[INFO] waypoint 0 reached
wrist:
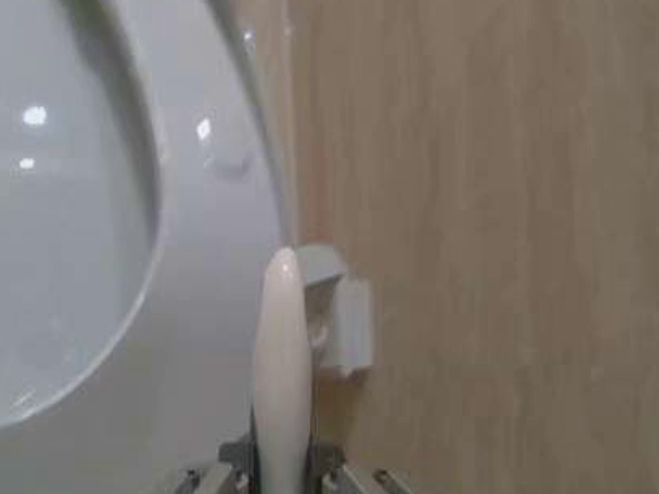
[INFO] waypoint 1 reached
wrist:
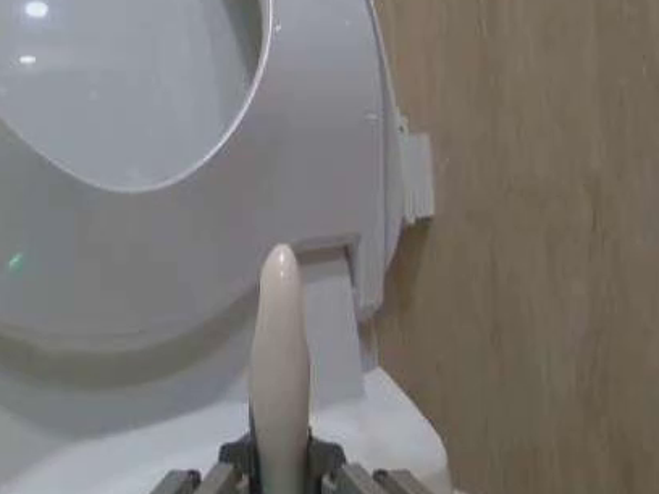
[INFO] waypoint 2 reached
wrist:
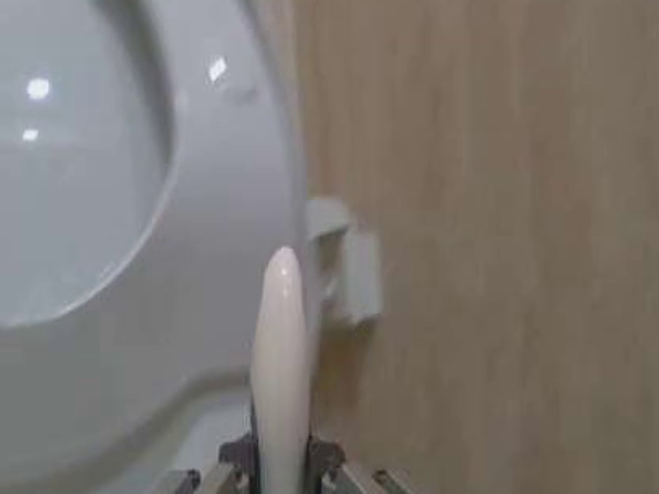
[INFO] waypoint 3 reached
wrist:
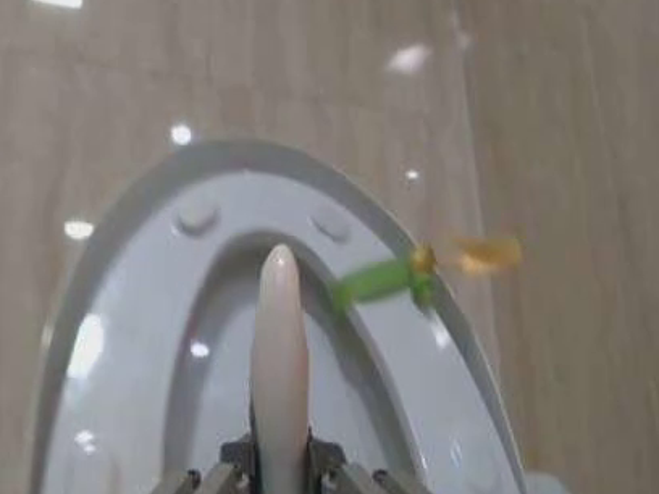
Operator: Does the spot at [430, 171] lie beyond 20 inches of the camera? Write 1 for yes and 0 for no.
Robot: 1
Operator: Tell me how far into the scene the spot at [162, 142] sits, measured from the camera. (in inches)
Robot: 31.3 inches
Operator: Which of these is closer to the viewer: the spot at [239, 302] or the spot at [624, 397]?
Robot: The spot at [239, 302]
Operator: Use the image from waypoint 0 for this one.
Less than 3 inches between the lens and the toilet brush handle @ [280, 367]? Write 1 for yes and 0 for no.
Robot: 0
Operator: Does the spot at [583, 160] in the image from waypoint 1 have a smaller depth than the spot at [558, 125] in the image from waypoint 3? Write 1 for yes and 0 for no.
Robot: 1
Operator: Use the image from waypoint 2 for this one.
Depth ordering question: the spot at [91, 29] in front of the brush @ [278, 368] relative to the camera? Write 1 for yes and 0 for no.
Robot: 0
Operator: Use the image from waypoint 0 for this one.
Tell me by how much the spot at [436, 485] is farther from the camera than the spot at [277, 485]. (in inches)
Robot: 18.4 inches
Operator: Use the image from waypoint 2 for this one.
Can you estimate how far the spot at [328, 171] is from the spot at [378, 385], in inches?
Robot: 10.3 inches
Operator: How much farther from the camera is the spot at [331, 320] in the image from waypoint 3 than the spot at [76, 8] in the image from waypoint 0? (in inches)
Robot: 4.9 inches
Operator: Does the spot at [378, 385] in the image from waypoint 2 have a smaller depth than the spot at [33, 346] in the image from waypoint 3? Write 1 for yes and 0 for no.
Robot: 0
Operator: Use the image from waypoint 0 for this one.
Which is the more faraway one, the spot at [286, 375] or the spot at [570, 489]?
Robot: The spot at [570, 489]
